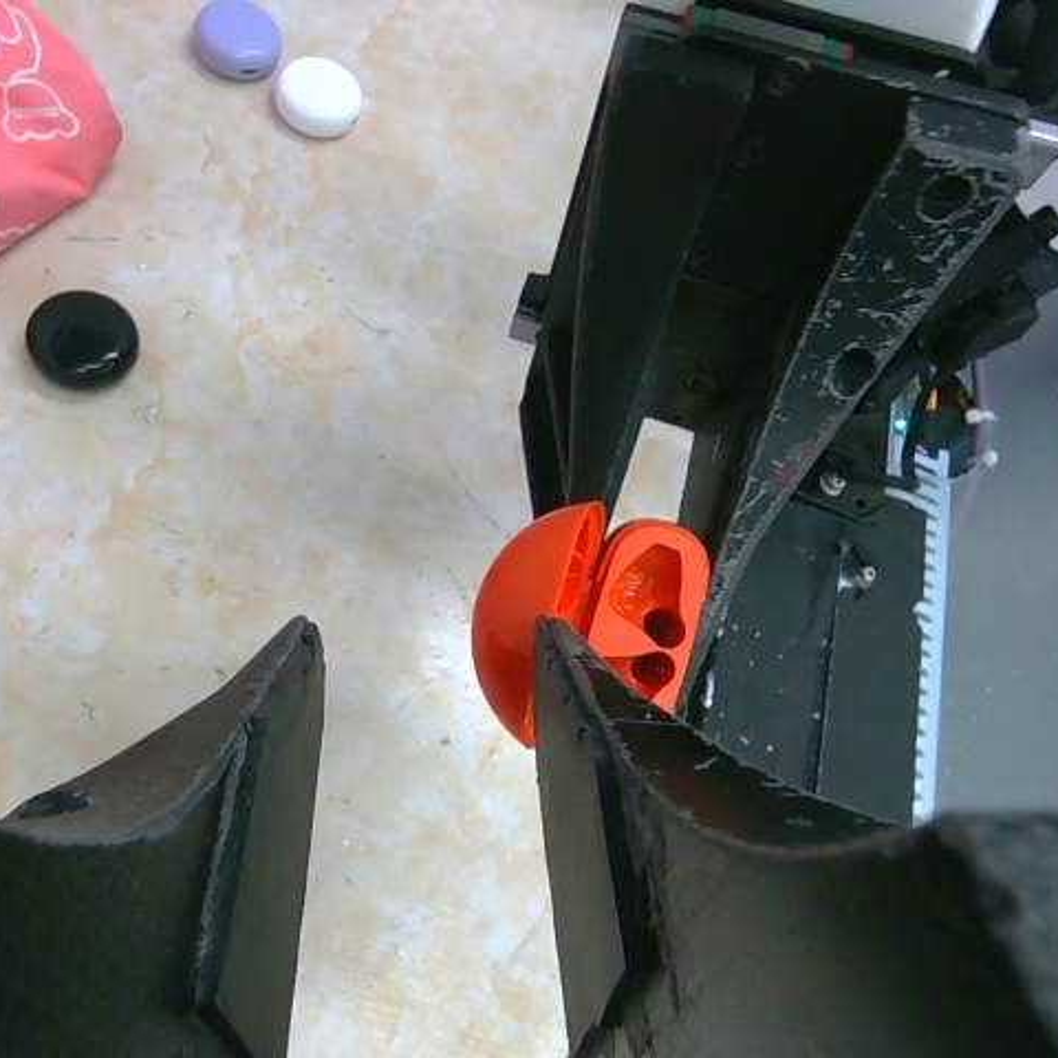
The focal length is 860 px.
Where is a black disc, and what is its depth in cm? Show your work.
Pixel: (82, 336)
Opposite edges: (27, 340), (137, 340)
Span in pixels = 137 − 27 = 110 px
Physical span ≈ 4.7 cm
Depth = focal length × physical span / span in pixels = 860 × 4.7 / 110 = 36.7 cm
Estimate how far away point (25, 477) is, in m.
0.375
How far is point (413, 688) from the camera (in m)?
0.383
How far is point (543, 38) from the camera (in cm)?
56.9
